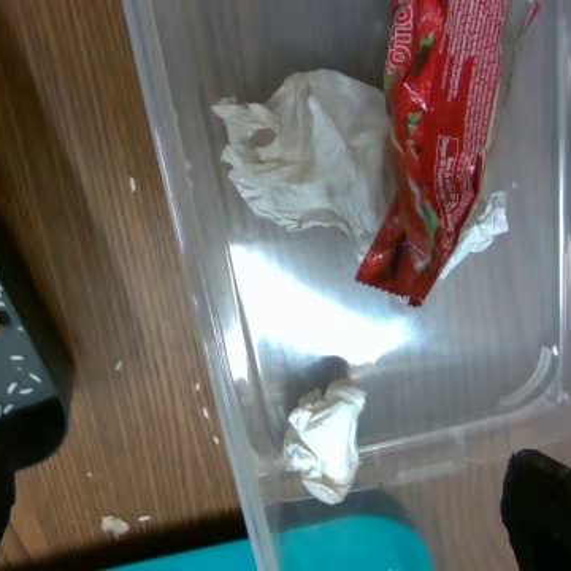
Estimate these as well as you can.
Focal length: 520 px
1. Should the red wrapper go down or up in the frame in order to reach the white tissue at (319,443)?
down
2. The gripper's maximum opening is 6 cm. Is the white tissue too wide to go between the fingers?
No.
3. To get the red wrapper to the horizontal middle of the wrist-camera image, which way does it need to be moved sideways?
left
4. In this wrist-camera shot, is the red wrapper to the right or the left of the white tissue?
right
